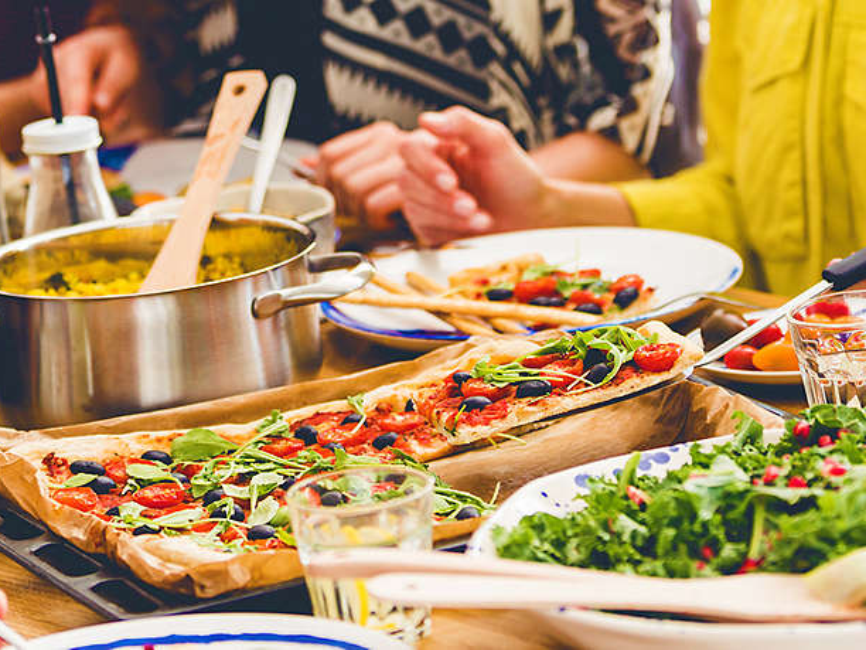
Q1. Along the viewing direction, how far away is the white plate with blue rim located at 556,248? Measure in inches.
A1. 61.8 in

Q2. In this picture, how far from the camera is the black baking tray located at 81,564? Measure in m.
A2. 1.037 m

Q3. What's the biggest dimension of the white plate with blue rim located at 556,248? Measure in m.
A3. 0.310 m

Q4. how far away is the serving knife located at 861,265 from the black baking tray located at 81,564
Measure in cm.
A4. 49.5 cm

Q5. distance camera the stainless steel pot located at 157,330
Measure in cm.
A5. 120.1 cm

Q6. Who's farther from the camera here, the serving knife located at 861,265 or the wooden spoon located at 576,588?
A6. the serving knife

